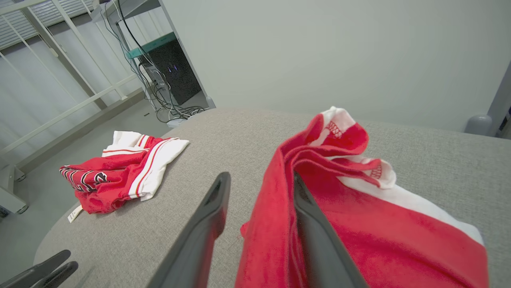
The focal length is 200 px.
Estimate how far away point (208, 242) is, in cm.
7.5
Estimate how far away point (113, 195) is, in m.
0.284
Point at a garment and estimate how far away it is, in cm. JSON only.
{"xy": [119, 177], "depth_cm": 31.4}
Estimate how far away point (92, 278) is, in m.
0.229
